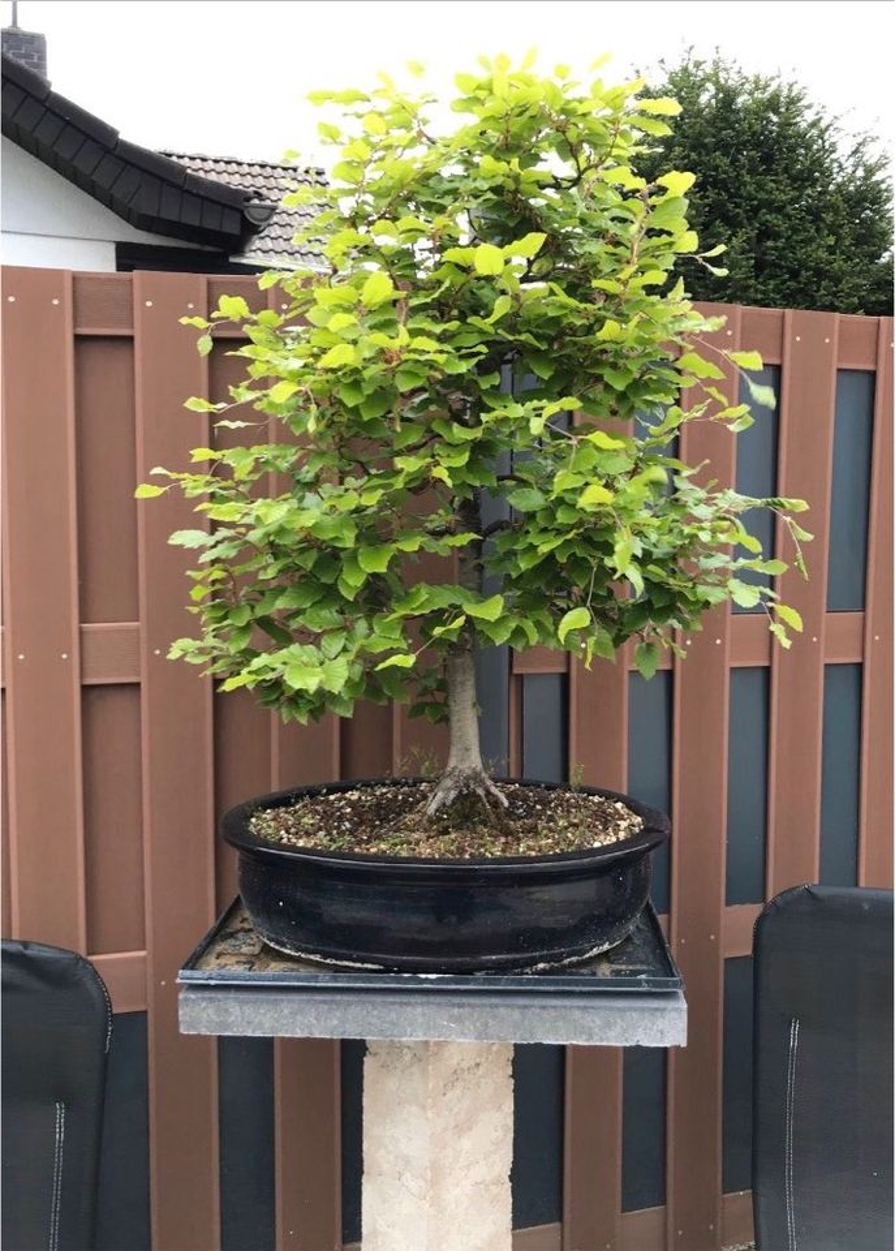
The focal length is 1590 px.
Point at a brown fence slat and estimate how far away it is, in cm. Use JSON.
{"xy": [804, 598], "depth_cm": 230.5}
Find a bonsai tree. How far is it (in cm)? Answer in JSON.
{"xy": [451, 417], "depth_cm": 169.0}
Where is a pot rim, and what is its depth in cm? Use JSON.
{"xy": [435, 863], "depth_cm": 159.0}
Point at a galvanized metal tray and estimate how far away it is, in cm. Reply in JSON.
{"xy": [279, 968], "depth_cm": 166.4}
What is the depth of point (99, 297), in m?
1.989
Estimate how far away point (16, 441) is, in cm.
196.8
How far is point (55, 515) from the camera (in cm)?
198.9
